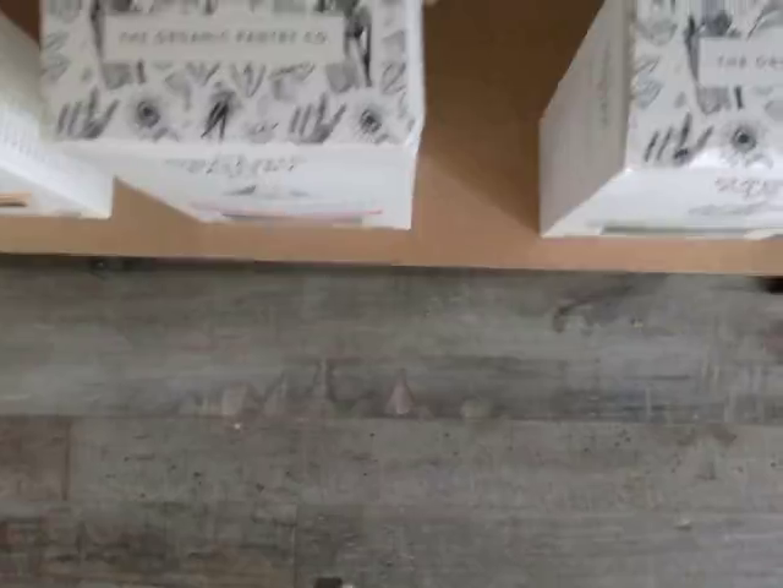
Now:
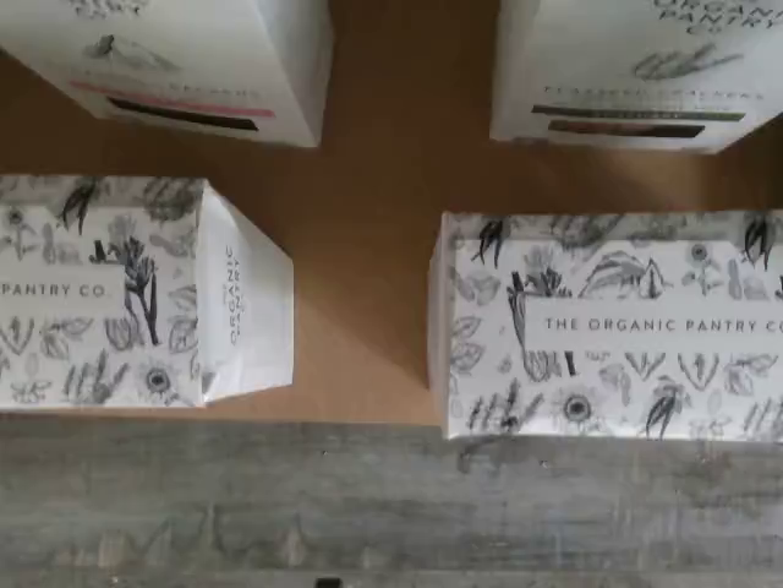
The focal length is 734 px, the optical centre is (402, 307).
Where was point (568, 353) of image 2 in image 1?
[737, 88]
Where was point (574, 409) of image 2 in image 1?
[741, 140]
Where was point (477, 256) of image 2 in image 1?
[656, 2]
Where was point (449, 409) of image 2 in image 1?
[628, 144]
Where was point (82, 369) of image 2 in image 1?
[306, 110]
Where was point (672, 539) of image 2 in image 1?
[756, 394]
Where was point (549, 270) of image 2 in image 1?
[721, 12]
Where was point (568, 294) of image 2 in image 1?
[738, 34]
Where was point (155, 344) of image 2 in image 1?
[369, 87]
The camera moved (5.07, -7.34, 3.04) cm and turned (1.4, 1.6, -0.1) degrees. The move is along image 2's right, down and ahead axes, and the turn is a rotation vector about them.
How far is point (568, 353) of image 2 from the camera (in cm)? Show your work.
Match in image 1: (737, 88)
Lens distortion: small
Without the rotation = (737, 88) rotated by (-1.4, -1.6, 0.1) degrees = (711, 110)
Shift in y = 110 - 353 = -243 px
Pixels from centre = 110 - 307 = -197 px
Depth = (focal length · move down - pixels from centre · move ahead) / shift = (734 · (-7.34) - (-197) · 3.04) / (-243) = (-5387.56 - (-598.88)) / (-243) = -4788.68 / (-243) = 19.7 cm
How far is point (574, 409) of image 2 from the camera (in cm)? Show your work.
Match in image 1: (741, 140)
Lens distortion: small
Without the rotation = (741, 140) rotated by (-1.4, -1.6, 0.1) degrees = (715, 161)
Shift in y = 161 - 409 = -248 px
Pixels from centre = 161 - 307 = -146 px
Depth = (focal length · move down - pixels from centre · move ahead) / shift = (734 · (-7.34) - (-146) · 3.04) / (-248) = (-5387.56 - (-443.84)) / (-248) = -4943.72 / (-248) = 19.9 cm
